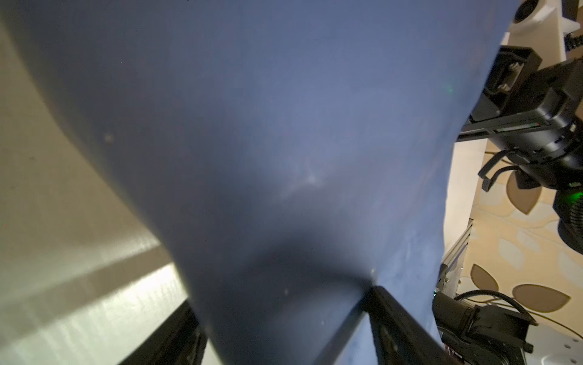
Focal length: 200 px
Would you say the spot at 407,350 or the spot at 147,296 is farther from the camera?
spot at 147,296

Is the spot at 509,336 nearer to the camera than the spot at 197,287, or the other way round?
spot at 197,287

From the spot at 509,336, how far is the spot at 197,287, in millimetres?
471

